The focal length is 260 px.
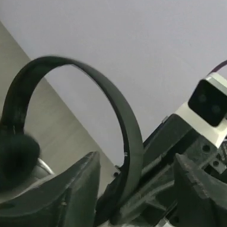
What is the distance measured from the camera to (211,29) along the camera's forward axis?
0.622 meters

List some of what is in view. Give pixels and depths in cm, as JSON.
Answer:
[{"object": "black headset", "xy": [125, 124], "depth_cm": 17.9}]

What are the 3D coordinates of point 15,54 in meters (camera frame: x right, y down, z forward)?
(-0.262, -0.159, 0.731)

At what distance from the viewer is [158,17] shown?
65.1 cm

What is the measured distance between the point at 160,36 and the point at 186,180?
2.029 feet

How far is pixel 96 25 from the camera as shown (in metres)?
0.706

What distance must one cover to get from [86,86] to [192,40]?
1.070 feet

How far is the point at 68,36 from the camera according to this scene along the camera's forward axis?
739 millimetres

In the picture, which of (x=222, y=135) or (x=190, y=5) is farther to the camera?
(x=190, y=5)

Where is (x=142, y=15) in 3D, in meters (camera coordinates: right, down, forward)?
(0.076, -0.249, 0.661)

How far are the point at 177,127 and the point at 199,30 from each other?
1.544ft

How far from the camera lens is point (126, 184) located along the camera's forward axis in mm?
175

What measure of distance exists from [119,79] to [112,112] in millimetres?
103

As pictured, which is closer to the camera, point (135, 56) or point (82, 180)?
point (82, 180)

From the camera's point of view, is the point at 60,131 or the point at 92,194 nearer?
the point at 92,194

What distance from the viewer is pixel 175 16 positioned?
2.093 ft

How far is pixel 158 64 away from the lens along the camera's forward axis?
692 millimetres

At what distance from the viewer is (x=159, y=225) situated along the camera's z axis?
24.2cm
